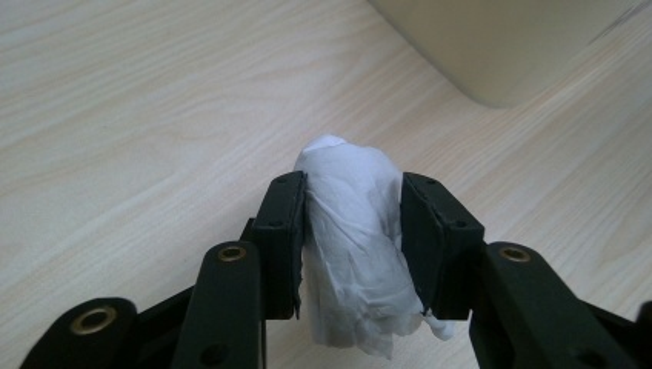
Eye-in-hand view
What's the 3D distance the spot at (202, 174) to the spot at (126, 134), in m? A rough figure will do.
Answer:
approx 0.05 m
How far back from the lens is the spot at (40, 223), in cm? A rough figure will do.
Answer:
The spot at (40, 223) sits about 15 cm away.
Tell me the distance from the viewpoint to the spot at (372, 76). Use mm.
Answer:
The spot at (372, 76) sits about 201 mm away.
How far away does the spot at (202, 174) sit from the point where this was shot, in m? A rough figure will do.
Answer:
I'd estimate 0.17 m.
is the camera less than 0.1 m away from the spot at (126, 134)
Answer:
No.
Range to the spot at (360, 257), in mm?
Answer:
About 91 mm from the camera.
